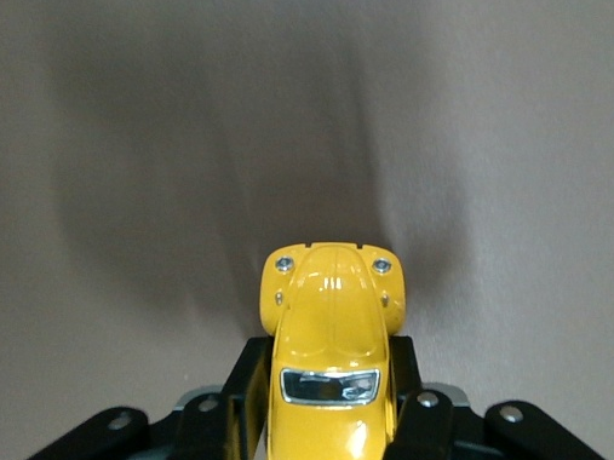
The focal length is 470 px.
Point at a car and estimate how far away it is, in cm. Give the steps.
Position in the image: (330, 295)
Edge pixels: (271, 359), (390, 359)
Size in the image = 390 - 271 = 119 px
True size ~ 3.5 cm
Depth = focal length * true size / size in the image = 470 * 3.5 / 119 = 13.8 cm
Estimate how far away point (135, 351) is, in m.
0.168
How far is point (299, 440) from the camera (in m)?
0.130
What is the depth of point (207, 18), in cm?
15.4
